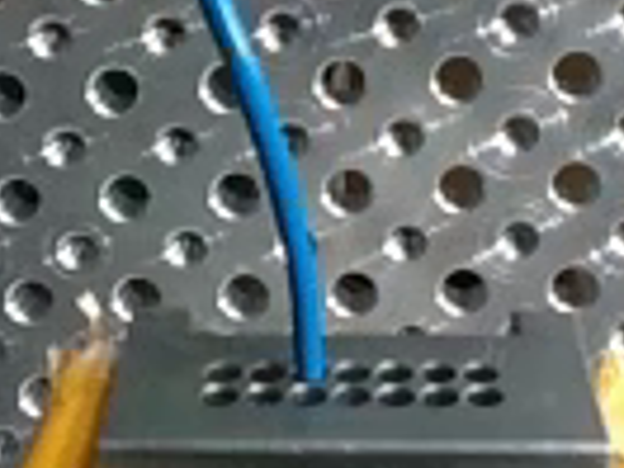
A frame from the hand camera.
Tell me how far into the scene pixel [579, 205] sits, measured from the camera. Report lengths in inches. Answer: 9.9 inches
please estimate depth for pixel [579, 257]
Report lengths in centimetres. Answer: 25.4 centimetres
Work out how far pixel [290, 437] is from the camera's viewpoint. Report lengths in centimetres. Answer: 11.5 centimetres
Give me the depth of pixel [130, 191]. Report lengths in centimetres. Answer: 26.2 centimetres
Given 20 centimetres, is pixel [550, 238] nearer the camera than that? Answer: no
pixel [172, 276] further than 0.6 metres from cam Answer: no
